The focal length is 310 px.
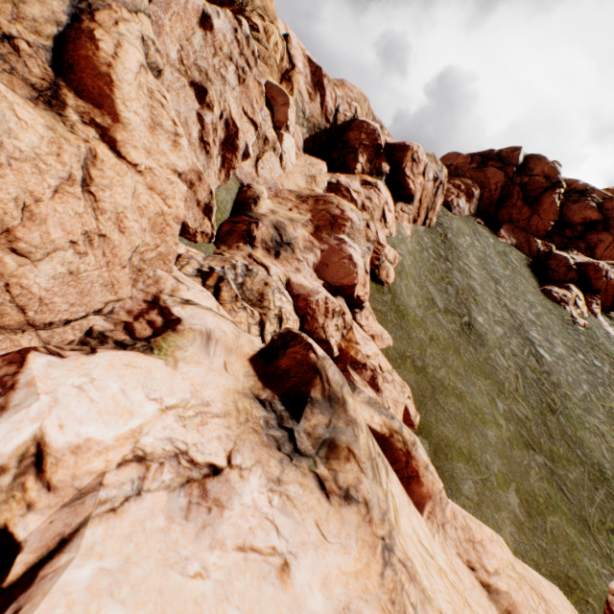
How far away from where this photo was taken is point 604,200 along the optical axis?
4706cm

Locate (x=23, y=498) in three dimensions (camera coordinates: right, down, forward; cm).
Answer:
(-354, 239, 383)

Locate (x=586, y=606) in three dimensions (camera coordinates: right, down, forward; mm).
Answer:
(12084, 12955, 13266)

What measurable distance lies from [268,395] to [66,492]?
4.84 m

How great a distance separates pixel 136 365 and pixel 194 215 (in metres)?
6.58

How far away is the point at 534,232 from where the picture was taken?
41.7 m

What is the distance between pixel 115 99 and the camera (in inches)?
266

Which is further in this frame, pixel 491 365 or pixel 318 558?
pixel 491 365

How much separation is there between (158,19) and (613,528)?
3099 cm

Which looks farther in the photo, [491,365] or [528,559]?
[491,365]

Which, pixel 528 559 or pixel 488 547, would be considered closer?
pixel 488 547

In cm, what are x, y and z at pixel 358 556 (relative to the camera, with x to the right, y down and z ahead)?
(101, 492, 604)

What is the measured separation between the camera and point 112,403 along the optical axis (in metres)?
5.07

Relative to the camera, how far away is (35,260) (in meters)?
5.85

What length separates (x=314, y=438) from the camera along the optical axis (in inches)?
307

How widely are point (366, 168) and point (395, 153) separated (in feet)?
10.6

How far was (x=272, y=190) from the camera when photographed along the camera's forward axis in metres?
16.4

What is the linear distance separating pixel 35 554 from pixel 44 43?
8842mm

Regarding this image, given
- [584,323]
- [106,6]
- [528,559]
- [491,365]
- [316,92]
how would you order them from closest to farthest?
1. [106,6]
2. [528,559]
3. [491,365]
4. [316,92]
5. [584,323]

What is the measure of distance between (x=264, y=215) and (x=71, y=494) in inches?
446

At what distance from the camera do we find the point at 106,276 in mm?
7055

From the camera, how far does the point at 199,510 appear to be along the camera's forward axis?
5.09 metres

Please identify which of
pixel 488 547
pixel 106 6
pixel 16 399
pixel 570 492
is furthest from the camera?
pixel 570 492
